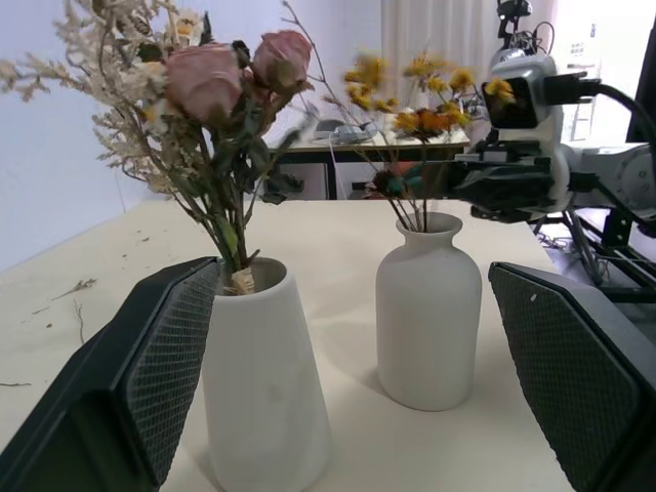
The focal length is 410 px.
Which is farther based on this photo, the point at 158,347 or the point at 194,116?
the point at 194,116

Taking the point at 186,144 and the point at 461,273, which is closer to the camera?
the point at 186,144

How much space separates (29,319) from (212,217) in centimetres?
41.2

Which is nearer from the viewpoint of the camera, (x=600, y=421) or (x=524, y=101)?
(x=600, y=421)

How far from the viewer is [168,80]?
0.616ft

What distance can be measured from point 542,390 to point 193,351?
7.0 centimetres

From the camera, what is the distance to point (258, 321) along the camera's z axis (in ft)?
0.71

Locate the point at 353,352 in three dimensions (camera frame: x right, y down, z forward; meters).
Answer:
(0.024, 0.100, 0.380)

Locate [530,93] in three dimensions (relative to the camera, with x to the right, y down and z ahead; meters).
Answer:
(0.143, -0.108, 0.280)

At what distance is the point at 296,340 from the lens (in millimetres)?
226

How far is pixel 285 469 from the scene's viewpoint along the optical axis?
0.793 feet

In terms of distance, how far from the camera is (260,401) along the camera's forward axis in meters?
0.23

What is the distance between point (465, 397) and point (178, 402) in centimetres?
28.4

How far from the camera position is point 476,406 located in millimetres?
307

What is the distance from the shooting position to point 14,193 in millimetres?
622

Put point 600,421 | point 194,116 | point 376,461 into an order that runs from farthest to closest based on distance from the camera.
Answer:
point 376,461
point 194,116
point 600,421

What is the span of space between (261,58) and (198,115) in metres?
0.04

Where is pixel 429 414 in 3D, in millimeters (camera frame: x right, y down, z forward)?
(78, 128, 304)

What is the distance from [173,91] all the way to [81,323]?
387 mm

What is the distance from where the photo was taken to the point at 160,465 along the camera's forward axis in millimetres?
68

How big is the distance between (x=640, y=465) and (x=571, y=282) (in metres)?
0.03

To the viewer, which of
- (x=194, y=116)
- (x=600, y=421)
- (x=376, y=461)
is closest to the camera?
(x=600, y=421)

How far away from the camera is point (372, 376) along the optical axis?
34.8 centimetres
